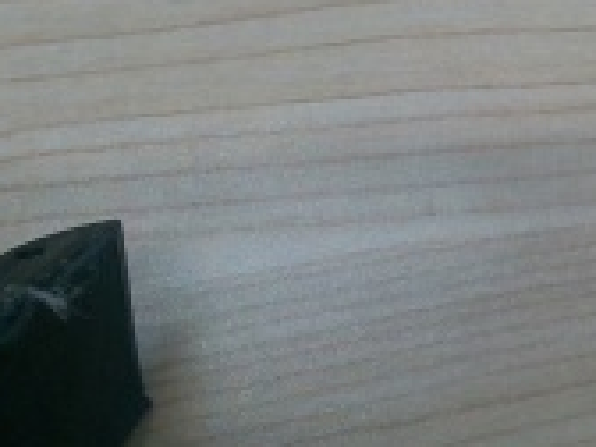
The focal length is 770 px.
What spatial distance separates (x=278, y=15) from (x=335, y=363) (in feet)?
0.191

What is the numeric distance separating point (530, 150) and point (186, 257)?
5.1 cm

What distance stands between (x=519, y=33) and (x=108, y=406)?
0.265 feet

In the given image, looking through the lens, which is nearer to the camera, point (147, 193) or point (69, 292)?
point (69, 292)

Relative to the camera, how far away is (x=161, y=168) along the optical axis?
11.6cm

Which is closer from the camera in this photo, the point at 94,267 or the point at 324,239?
the point at 94,267

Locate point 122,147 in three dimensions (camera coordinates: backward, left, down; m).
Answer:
(-0.119, 0.025, -0.011)

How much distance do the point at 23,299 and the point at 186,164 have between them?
0.045 meters

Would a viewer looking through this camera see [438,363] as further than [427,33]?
No

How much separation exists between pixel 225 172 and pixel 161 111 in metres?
0.015

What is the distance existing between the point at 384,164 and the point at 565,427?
4.4 centimetres

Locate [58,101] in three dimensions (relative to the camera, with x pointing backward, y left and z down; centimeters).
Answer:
(-12.4, 3.5, -1.9)

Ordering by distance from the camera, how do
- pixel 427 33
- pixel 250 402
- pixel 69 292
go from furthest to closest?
pixel 427 33 > pixel 250 402 > pixel 69 292

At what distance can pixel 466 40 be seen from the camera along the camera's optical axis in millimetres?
119

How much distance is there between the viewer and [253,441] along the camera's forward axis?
0.097 m

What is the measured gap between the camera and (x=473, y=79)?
116mm

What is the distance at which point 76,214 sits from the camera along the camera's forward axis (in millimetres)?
115

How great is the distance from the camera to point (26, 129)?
0.402 ft

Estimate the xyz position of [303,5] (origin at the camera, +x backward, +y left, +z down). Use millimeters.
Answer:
(-126, -1, -35)

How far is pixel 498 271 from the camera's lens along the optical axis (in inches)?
3.99

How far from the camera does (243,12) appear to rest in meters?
0.127

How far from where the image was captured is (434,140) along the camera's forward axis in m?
0.112

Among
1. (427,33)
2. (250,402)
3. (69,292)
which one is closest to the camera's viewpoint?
(69,292)
